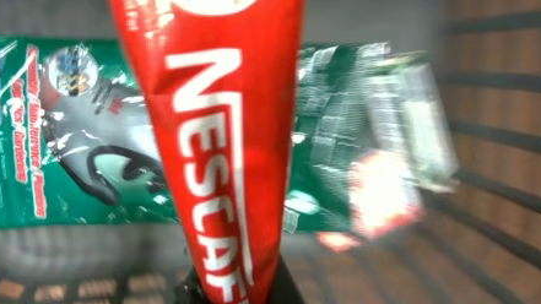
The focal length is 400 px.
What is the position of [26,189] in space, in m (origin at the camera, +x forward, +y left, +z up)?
(0.267, 0.170, -0.026)

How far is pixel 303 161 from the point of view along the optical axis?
0.296m

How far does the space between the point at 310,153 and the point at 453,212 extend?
0.371 ft

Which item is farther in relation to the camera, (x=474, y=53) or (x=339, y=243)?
(x=339, y=243)

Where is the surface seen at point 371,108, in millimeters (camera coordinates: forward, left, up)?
(298, -74, 33)

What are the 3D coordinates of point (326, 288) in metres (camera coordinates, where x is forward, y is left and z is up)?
(0.281, -0.038, -0.094)

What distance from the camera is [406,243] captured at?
0.321 metres

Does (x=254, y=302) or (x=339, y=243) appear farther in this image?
(x=339, y=243)

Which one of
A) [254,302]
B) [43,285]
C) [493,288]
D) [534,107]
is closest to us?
[254,302]

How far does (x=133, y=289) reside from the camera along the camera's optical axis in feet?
0.942

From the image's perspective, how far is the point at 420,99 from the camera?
295 mm

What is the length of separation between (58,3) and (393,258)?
0.991 feet

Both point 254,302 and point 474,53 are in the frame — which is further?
point 474,53

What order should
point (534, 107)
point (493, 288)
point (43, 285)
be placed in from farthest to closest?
1. point (43, 285)
2. point (493, 288)
3. point (534, 107)

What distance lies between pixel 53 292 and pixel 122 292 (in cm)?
5.1

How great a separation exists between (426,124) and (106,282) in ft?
0.868

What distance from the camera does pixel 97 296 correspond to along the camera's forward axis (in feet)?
0.924

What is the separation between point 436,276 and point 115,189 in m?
0.234

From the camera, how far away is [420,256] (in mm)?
305

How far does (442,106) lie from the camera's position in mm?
300

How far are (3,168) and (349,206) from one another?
0.818 ft

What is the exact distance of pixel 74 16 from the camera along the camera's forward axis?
0.260 metres

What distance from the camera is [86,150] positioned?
0.274m
